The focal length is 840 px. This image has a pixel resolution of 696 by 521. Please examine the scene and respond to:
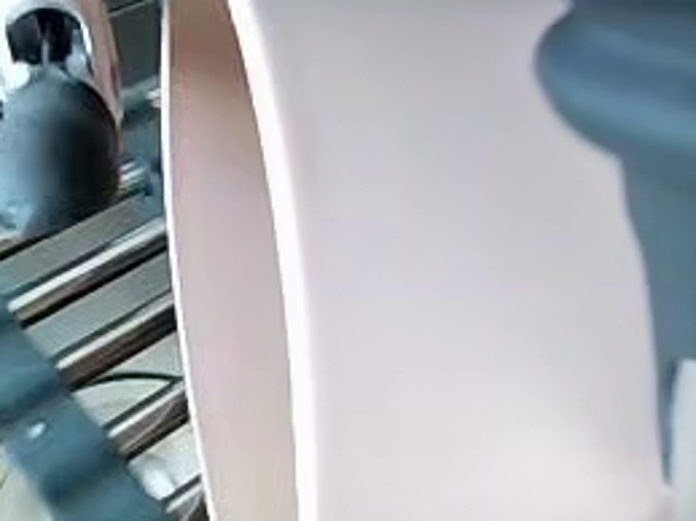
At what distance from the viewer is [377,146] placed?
3.05 inches

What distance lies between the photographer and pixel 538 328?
0.08 metres

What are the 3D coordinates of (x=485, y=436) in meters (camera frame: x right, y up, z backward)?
(0.013, -0.017, -0.079)

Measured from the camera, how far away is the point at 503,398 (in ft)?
0.26

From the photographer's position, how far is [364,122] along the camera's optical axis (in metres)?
0.08

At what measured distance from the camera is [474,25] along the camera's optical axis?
0.09 m

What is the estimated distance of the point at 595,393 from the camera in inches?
3.20

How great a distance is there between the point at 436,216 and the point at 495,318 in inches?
0.43

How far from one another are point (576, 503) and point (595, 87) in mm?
43

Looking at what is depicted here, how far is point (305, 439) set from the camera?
0.07m

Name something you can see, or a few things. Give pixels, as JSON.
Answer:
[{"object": "cup", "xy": [399, 377]}]

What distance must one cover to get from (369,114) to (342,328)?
20mm

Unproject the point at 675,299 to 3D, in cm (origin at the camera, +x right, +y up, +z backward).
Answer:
(2.5, -0.3, -6.5)

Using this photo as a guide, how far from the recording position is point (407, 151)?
0.08 meters
